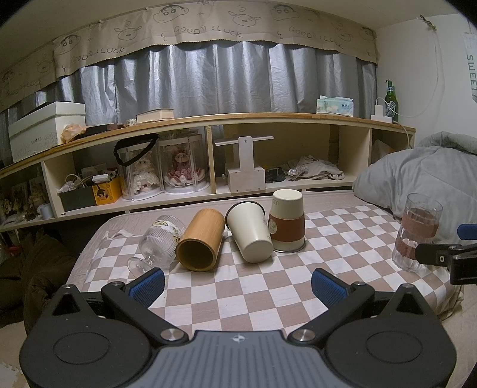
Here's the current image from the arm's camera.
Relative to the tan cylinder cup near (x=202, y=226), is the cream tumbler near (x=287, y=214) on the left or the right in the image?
right
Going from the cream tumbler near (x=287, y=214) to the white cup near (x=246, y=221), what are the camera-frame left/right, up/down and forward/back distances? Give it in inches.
2.9 left; 0.5 down; 0.6 forward
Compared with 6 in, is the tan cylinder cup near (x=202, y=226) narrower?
Yes
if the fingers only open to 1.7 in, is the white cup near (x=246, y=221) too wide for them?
Yes
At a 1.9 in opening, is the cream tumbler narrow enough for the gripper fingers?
No
